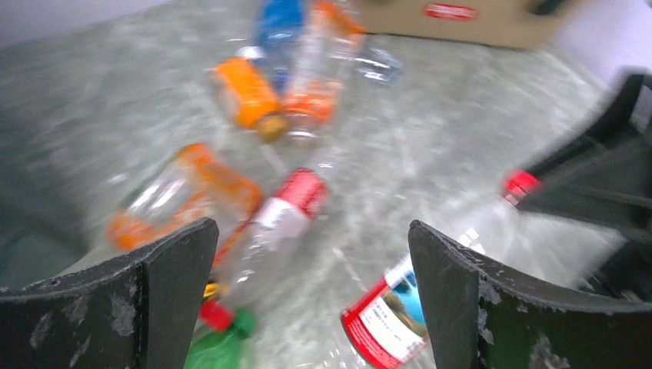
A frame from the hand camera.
If pixel rows were numbered from the bottom of the photo upward, which of the crushed orange bottle at (247, 98) or the red cap at (216, 315) would sit on a higher-numbered row?
the crushed orange bottle
Viewing the camera frame correctly, on which side of the gripper is the crushed orange bottle at (247, 98), right or left?
left
